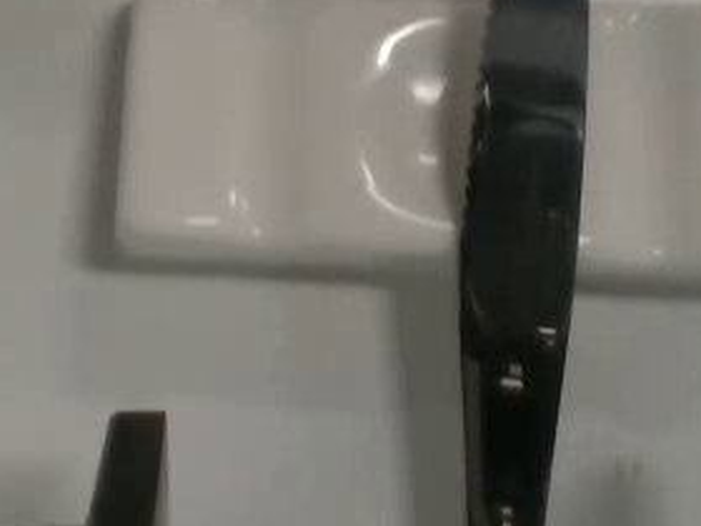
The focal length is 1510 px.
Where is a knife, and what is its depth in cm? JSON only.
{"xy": [524, 159], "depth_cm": 23.2}
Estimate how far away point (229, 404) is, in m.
0.25
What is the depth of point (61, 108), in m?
0.25
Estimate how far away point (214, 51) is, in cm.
23.8
